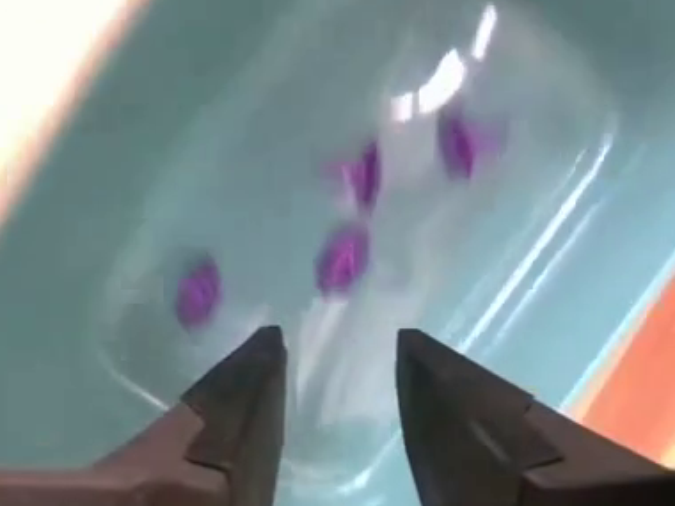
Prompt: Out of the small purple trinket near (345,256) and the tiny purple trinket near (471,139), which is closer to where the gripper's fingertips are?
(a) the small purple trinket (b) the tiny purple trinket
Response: a

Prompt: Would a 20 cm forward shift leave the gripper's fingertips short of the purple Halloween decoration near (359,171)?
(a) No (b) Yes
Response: a

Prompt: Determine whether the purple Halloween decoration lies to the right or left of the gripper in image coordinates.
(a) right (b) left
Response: a

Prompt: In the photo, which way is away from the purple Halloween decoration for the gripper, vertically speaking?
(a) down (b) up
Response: a

